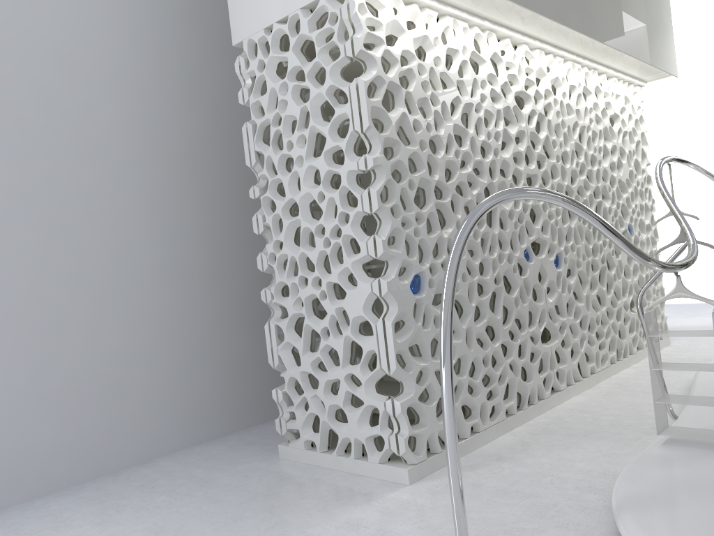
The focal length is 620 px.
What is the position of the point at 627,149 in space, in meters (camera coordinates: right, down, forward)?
(3.04, -1.33, 6.93)

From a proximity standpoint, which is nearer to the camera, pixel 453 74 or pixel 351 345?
pixel 351 345

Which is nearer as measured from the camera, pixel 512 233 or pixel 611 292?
pixel 512 233

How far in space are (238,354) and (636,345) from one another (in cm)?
423

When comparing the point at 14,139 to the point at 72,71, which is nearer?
the point at 14,139

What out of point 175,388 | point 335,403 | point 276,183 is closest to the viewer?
point 335,403

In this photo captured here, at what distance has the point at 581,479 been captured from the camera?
11.7 feet

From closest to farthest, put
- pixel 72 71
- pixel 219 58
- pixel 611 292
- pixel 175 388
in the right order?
pixel 72 71 → pixel 175 388 → pixel 219 58 → pixel 611 292

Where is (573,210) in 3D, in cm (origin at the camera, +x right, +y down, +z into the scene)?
(102, -27, 292)

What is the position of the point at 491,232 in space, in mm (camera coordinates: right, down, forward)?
(1019, -267, 4695)

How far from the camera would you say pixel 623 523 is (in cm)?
272

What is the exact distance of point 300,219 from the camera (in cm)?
427

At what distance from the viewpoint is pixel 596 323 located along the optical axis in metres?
5.95

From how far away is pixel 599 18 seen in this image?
5540 millimetres

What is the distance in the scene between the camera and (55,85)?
4.67 metres

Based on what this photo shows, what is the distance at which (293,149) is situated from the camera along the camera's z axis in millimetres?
4260

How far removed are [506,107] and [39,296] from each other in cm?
386

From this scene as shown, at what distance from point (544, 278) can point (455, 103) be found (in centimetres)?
175

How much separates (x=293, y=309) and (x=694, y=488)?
263cm

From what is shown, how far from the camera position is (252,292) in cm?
583

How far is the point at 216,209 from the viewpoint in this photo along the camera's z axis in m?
5.62

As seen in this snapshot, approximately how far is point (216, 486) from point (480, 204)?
2.71 metres

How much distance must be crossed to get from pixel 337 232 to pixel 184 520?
2.02 metres
